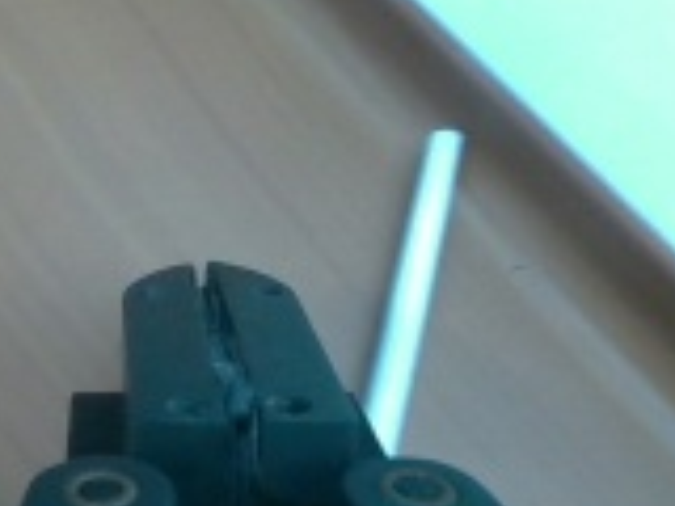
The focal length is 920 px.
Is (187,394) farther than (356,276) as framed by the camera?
No

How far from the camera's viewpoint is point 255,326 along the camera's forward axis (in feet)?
0.291

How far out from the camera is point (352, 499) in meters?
0.071

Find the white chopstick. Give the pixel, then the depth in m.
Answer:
(407, 276), 0.133 m

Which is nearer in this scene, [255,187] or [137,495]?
[137,495]

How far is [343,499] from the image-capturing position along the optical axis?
71 mm

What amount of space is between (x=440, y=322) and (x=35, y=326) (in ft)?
0.183

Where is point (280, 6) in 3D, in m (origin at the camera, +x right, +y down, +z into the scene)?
(-0.009, -0.038, 0.145)

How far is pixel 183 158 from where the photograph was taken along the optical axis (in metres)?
0.135

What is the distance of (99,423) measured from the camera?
83 mm

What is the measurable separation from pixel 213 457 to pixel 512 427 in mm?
62

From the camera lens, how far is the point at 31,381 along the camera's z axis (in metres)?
0.120

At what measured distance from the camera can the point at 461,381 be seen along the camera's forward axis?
129mm

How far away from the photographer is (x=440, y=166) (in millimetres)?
138

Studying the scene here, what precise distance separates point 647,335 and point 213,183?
2.44 inches

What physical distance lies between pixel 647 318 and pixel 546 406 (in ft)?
0.060

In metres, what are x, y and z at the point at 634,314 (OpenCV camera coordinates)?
(0.038, 0.008, 0.134)
